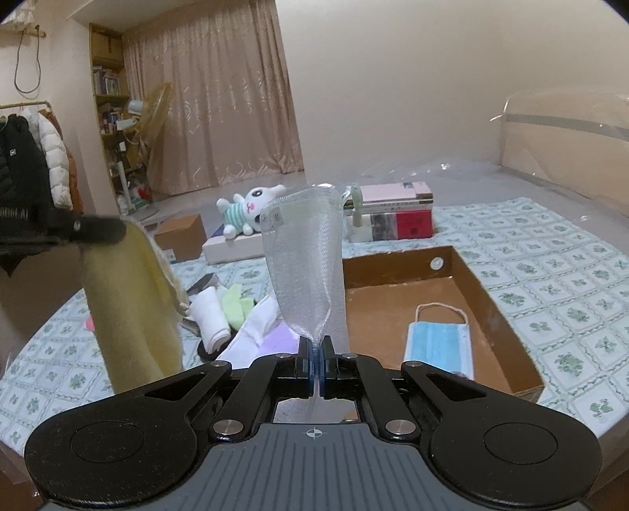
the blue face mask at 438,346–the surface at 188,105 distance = 247 centimeters
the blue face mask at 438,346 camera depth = 37 centimeters
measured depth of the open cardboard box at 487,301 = 35 centimeters
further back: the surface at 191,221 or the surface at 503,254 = the surface at 191,221
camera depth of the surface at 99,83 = 152 centimeters
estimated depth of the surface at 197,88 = 191 centimeters
